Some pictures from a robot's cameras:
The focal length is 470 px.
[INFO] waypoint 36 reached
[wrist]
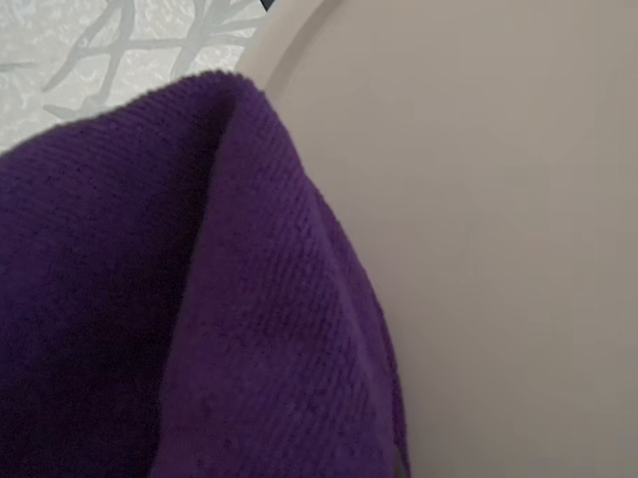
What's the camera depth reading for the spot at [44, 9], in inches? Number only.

25.1

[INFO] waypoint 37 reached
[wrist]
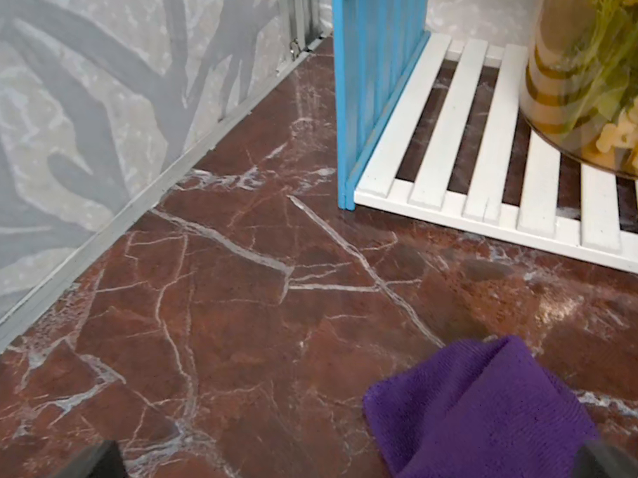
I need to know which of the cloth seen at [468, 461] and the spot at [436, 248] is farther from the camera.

spot at [436, 248]

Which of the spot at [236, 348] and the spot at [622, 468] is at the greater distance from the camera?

spot at [236, 348]

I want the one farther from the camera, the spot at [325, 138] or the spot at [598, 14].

spot at [325, 138]

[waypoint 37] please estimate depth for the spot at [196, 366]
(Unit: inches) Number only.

9.2

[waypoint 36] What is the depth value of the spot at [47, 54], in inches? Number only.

25.0

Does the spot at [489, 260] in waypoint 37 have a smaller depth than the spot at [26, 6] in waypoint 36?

yes

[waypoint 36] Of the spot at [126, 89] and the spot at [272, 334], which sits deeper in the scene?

spot at [126, 89]

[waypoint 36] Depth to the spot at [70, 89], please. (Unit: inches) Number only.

25.4

